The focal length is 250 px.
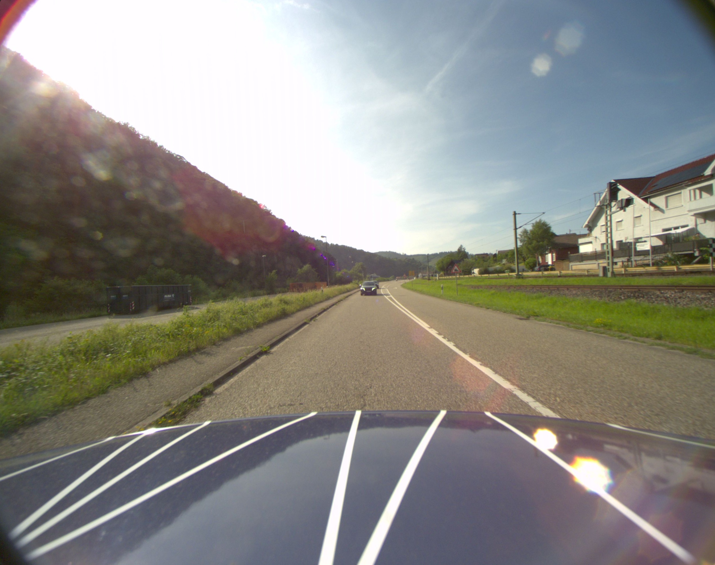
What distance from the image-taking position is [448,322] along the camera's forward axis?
10.2 meters

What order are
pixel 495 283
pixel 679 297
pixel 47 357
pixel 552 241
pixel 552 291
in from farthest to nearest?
pixel 552 241 > pixel 495 283 > pixel 552 291 > pixel 679 297 > pixel 47 357

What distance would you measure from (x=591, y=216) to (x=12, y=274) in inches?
3837

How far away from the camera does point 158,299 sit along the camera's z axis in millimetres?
25207

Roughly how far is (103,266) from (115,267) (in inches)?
212

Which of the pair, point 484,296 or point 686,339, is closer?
point 686,339

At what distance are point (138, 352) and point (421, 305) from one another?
14.9m

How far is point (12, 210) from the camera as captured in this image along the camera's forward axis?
2436 inches

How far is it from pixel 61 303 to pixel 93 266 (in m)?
63.7

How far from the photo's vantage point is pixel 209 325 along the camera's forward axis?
26.3 feet

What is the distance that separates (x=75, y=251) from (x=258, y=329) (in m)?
77.6

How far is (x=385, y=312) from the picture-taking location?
44.2 feet

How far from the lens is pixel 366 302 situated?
809 inches

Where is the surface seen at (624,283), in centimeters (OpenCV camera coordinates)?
(1574, -9, 1491)

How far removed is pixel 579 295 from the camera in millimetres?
12516

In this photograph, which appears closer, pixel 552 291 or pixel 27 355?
pixel 27 355

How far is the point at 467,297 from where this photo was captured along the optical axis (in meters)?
18.8

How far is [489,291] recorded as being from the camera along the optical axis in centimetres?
2056

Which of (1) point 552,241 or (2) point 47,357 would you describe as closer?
(2) point 47,357

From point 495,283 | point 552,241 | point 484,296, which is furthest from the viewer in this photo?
point 552,241

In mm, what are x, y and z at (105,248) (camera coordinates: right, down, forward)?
(-77184, -11204, 76579)

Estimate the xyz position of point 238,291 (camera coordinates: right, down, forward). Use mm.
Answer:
(-26367, 1434, 55037)

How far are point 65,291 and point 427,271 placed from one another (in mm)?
74103
